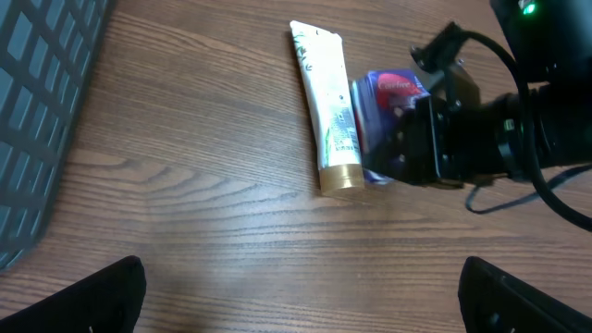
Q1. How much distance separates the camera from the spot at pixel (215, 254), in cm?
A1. approximately 30.7cm

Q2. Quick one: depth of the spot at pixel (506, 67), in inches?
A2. approximately 18.6in

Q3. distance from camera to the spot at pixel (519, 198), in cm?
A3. approximately 42.3cm

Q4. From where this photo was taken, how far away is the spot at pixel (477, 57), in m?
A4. approximately 0.461m

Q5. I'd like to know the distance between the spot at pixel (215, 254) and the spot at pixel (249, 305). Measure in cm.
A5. approximately 6.2cm

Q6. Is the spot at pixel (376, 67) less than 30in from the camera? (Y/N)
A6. Y

